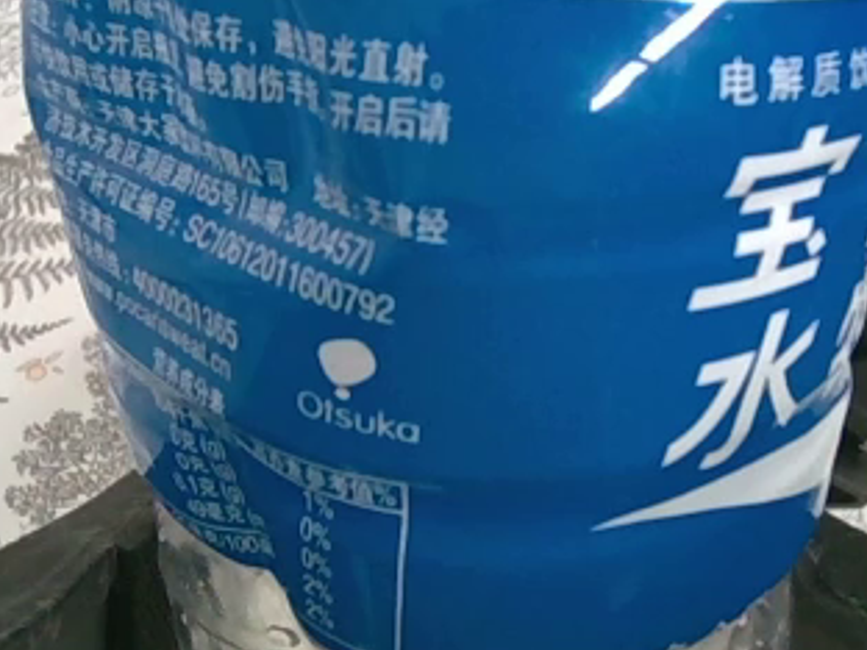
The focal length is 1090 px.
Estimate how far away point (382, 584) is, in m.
0.070
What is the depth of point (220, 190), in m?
0.062
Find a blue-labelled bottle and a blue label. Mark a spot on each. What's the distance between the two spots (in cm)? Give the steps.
Blue-labelled bottle: at (479, 1), depth ≈ 5.3 cm
Blue label: at (479, 287), depth ≈ 5.9 cm
Gap across the image ≈ 1.4 cm
Depth gap = 5.9 - 5.3 = 0.6 cm
Straight-line distance = √(gap across the image² + depth gap²) = √(1.4² + 0.6²) = 1.5 cm
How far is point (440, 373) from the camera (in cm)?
6.1
